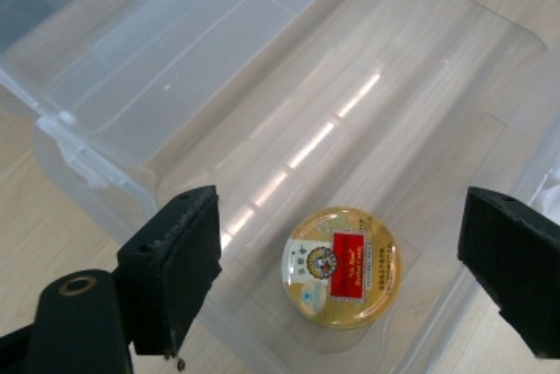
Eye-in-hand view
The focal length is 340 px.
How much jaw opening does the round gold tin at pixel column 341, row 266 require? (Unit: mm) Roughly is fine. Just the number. 68
